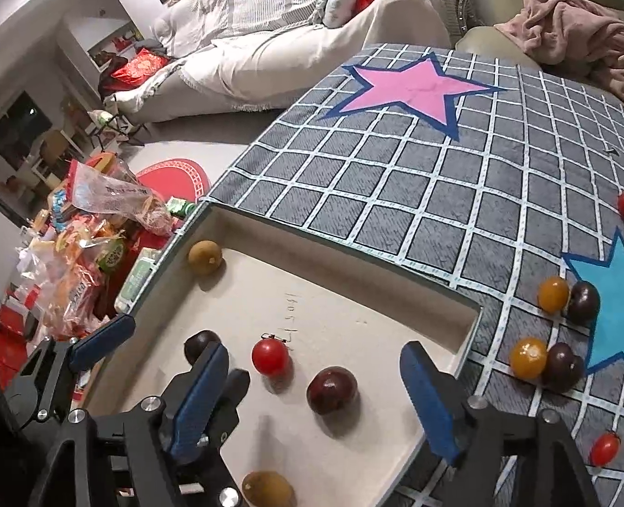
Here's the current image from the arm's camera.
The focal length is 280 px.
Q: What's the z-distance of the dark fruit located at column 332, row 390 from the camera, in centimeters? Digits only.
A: 12.7
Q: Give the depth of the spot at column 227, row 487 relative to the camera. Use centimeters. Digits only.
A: 7.1
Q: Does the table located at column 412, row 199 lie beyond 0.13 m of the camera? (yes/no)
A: yes
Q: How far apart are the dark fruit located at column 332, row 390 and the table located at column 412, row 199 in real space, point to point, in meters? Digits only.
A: 0.150
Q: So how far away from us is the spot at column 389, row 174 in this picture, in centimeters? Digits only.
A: 22.6
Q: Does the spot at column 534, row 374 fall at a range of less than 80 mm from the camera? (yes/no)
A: no
